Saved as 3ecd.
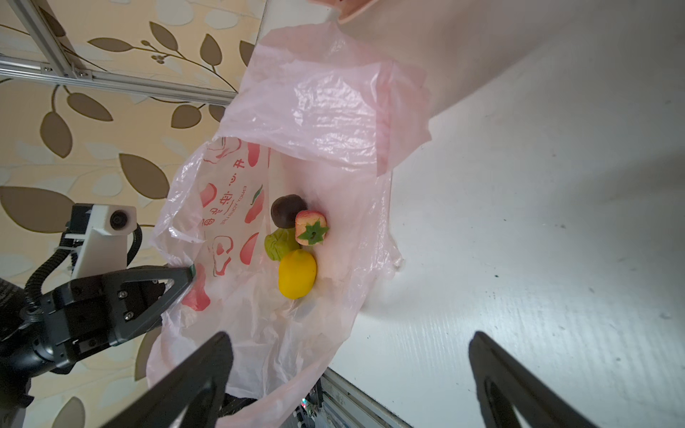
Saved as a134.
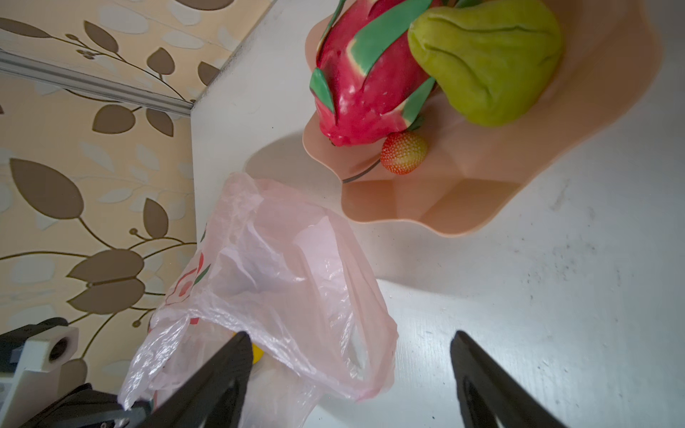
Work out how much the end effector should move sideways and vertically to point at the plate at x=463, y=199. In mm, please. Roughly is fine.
Right: 82 millimeters / up: 16 millimeters.
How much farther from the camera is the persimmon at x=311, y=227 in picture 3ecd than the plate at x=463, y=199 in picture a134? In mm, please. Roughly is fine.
178 millimeters.
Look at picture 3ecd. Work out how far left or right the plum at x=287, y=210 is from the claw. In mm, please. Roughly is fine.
Left: 103 millimeters.
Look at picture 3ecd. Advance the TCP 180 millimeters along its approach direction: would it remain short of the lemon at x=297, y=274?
Yes.
